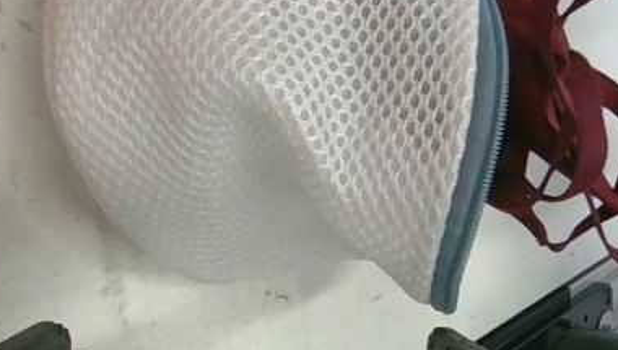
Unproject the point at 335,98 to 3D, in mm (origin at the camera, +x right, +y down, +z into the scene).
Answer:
(6, -18, 170)

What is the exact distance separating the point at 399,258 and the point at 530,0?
10.6 cm

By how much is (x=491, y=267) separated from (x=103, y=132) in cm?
31.2

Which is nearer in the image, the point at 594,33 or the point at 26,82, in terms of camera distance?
the point at 26,82

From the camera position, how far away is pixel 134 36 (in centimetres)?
18.0

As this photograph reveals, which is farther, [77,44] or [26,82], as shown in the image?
[26,82]

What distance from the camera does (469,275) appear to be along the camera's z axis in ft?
1.39

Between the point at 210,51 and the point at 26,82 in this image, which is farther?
the point at 26,82

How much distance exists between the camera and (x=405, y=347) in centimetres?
37.9

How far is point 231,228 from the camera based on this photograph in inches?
8.35

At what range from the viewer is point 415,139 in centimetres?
16.6

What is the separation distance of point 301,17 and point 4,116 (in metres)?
0.11

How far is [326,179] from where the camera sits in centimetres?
17.4

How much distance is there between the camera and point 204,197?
200mm

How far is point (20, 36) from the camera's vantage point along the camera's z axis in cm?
22.9

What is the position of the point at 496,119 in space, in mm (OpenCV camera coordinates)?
(44, -12, 170)

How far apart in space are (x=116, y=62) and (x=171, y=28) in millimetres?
20

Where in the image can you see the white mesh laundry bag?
(269,72)
